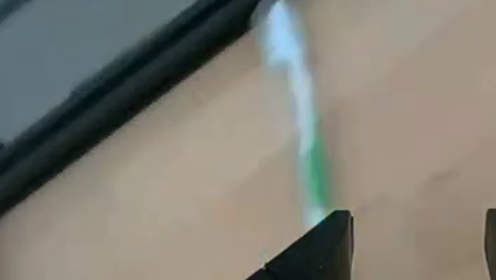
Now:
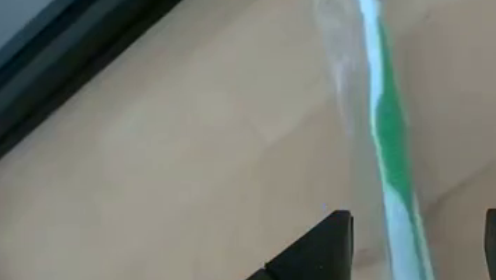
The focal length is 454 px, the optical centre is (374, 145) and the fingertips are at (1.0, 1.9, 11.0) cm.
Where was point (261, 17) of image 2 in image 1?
[231, 100]
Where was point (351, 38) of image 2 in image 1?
[291, 113]
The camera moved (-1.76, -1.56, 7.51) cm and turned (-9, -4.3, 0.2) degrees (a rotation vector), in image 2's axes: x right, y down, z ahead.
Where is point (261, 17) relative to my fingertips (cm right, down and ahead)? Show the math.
Match in image 1: (231, 100)
Lens distortion: small, but the shift is too small to rely on once the turn is undone
Estimated depth ≈ 16.0 cm
Right of the camera = (x - centre x) * depth / focal length = (261 - 374) * 16.0 / 454 = -4.0 cm
Down from the camera = (y - centre y) * depth / focal length = (17 - 145) * 16.0 / 454 = -4.5 cm
From the fingertips = (right, down, depth) - fingertips = (-4.0, -4.5, 16.0) - (1.0, 1.9, 11.0) = (-5.0, -6.4, 5.0) cm
If I closed now, would that point be between the fingertips? no
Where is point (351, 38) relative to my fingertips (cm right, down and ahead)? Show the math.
Match in image 1: (291, 113)
Lens distortion: small
Without the rotation = (291, 113) rotated by (9, 4.3, -0.2) degrees = (324, 41)
Disparity in x = 324 - 351 = -27 px
Pixels from centre = 324 - 374 = -50 px
Depth = (focal length * move right - pixels from centre * move ahead) / disparity = (454 * (-1.76) - (-50) * 7.51) / (-27) = (-799.04 - (-375.5)) / (-27) = -423.54 / (-27) = 15.7 cm
Right of the camera = (x - centre x) * depth / focal length = (351 - 374) * 15.7 / 454 = -0.8 cm
Down from the camera = (y - centre y) * depth / focal length = (38 - 145) * 15.7 / 454 = -3.7 cm
From the fingertips = (right, down, depth) - fingertips = (-0.8, -3.7, 15.7) - (1.0, 1.9, 11.0) = (-1.8, -5.6, 4.7) cm
If I closed now, would that point be between the fingertips? no
